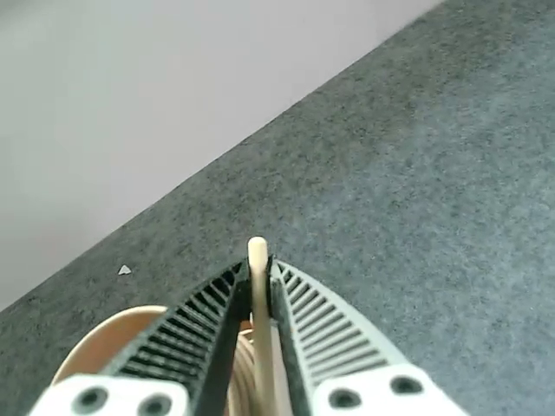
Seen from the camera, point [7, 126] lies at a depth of 28.2 centimeters.
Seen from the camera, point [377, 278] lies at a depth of 30.8 centimeters.
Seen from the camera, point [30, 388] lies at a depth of 32.7 centimeters.
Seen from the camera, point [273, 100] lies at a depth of 41.0 centimeters.
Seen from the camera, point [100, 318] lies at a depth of 34.5 centimeters.
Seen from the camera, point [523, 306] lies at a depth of 27.5 centimeters.
